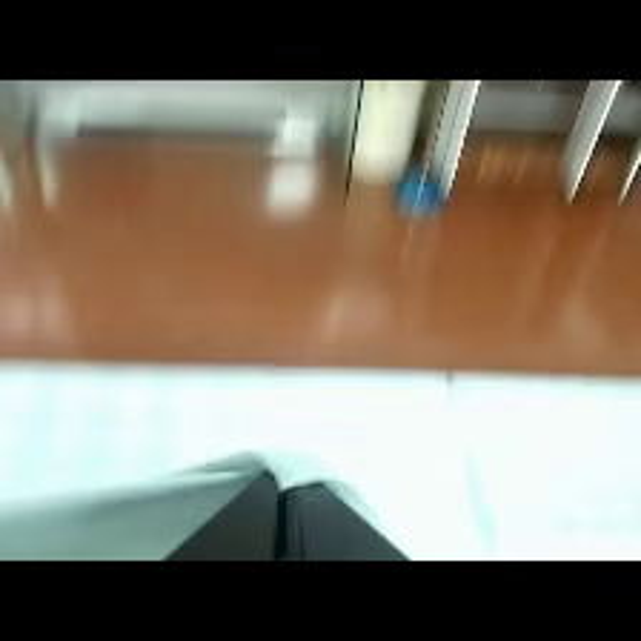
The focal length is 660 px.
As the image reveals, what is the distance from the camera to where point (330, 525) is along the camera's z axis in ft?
0.49

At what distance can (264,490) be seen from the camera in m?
0.17

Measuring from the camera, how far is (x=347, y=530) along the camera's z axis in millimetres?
145

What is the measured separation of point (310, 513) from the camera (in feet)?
0.52
